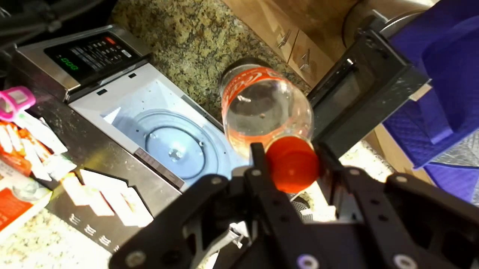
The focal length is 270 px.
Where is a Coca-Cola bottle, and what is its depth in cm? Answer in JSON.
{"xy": [262, 108], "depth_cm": 21.1}
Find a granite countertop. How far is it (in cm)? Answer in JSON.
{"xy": [187, 48], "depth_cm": 65.7}
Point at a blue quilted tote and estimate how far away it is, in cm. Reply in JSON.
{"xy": [411, 131], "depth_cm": 49.5}
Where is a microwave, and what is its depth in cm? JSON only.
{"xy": [124, 152], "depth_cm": 44.9}
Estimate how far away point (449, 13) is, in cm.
59.6
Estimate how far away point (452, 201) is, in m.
0.11
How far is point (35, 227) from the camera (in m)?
0.60
